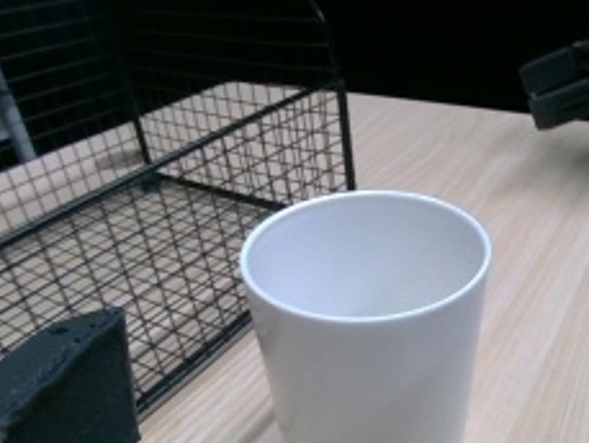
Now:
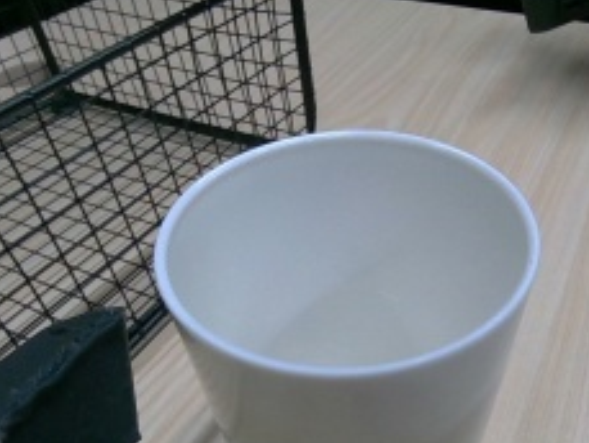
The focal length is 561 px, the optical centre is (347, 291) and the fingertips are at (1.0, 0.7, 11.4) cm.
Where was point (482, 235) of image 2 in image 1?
[463, 261]
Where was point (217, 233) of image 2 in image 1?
[275, 257]
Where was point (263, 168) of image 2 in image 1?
[312, 216]
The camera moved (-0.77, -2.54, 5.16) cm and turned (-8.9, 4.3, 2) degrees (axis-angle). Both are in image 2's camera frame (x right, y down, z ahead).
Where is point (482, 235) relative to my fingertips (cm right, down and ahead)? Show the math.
In image 1: (463, 261)
Lens distortion: small
With the camera's turn undone = (463, 261) rotated by (8.9, -4.3, -2) degrees = (419, 170)
Disparity in y = 170 - 235 = -65 px
Pixels from centre = 170 - 291 = -121 px
Depth = (focal length * move down - pixels from centre * move ahead) / disparity = (561 * (-2.54) - (-121) * 5.16) / (-65) = (-1424.94 - (-624.36)) / (-65) = -800.58 / (-65) = 12.3 cm
Right of the camera = (x - centre x) * depth / focal length = (482 - 347) * 12.3 / 561 = 3.0 cm
Down from the camera = (y - centre y) * depth / focal length = (235 - 291) * 12.3 / 561 = -1.2 cm
Offset = (right, down, depth) - fingertips = (3.0, -1.2, 12.3) - (1.0, 0.7, 11.4) = (2.0, -1.9, 0.9) cm
Between the fingers? maybe
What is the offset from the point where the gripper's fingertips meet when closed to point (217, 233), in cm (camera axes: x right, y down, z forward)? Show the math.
In image 1: (275, 257)
Lens distortion: small
With the camera's turn undone = (275, 257) rotated by (8.9, -4.3, -2) degrees = (227, 170)
Disparity in y = 170 - 233 = -63 px
Pixels from centre = 170 - 291 = -121 px
Depth = (focal length * move down - pixels from centre * move ahead) / disparity = (561 * (-2.54) - (-121) * 5.16) / (-63) = (-1424.94 - (-624.36)) / (-63) = -800.58 / (-63) = 12.7 cm
Right of the camera = (x - centre x) * depth / focal length = (217 - 347) * 12.7 / 561 = -2.9 cm
Down from the camera = (y - centre y) * depth / focal length = (233 - 291) * 12.7 / 561 = -1.3 cm
Offset = (right, down, depth) - fingertips = (-2.9, -1.3, 12.7) - (1.0, 0.7, 11.4) = (-3.9, -2.0, 1.3) cm
Between the fingers? no
